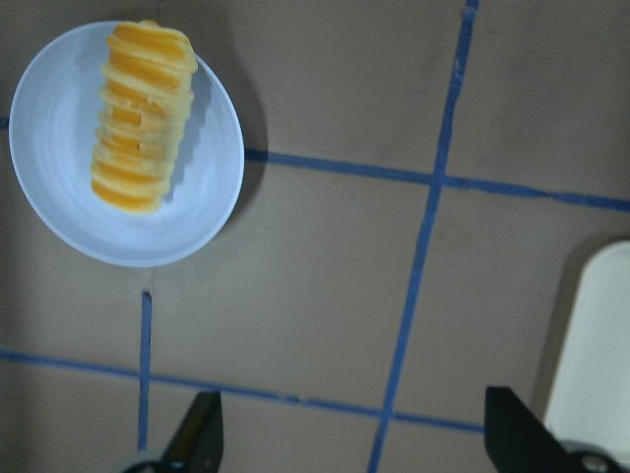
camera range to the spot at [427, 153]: 38.1 centimeters
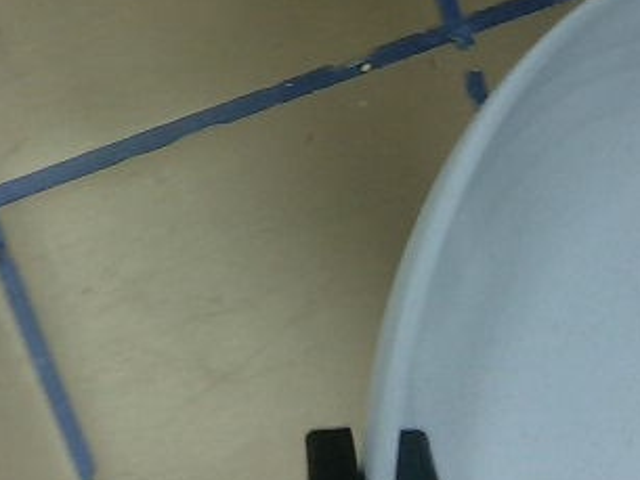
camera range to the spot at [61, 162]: 45.3 centimeters
